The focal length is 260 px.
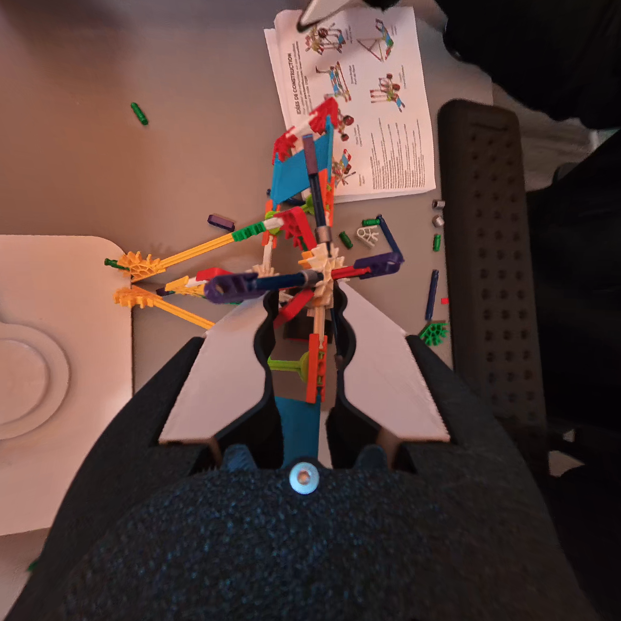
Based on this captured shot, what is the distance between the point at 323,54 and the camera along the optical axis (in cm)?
26.2

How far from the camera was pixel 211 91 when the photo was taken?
250mm

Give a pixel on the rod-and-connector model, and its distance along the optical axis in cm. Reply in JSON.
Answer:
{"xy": [325, 268], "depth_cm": 13.9}

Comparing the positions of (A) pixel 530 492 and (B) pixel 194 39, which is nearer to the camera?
(A) pixel 530 492

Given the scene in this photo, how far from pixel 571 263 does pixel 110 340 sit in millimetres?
471

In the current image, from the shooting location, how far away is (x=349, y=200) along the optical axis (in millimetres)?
269

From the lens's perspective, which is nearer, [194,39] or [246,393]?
[246,393]

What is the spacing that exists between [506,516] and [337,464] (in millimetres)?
221

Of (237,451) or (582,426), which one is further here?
(582,426)

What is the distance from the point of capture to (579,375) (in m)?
0.306

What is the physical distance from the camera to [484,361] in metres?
0.265

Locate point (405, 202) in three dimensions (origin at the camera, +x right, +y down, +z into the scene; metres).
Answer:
(0.104, -0.117, 0.283)

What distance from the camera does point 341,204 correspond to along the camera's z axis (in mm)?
268

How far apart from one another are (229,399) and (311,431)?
0.084 meters

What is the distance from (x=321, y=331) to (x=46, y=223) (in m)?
0.251

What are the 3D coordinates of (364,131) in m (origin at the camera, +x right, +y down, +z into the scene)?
(0.054, -0.181, 0.264)

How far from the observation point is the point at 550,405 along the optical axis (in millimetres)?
370

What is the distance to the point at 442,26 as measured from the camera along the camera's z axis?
30.8cm
